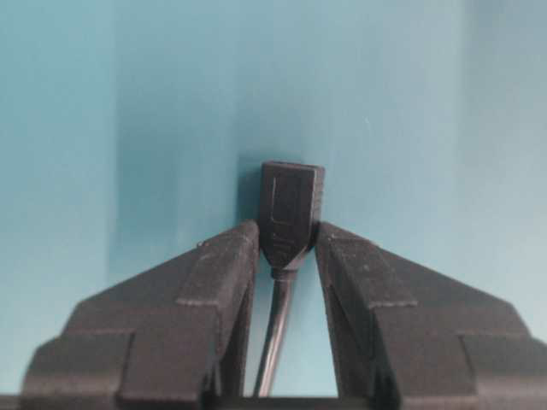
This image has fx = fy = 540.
What's the depth to point [279, 153]?

Looks like 0.144 metres.

Please report the distance between the lens and the socket at [291, 209].

Its depth is about 0.154 metres.

Depth reading at point [326, 112]?

I'd say 0.142 metres.

dist point [89, 223] to point [74, 247]?

About 0.008 metres, straight-line.

distance camera point [242, 73]

About 0.141 metres from the camera.

please estimate depth for point [349, 146]

Somewhere near 0.144 metres.

Give me the depth of point [89, 223].

I'd say 0.147 metres.

Distance of point [74, 247] from camera < 0.2 metres?

Yes

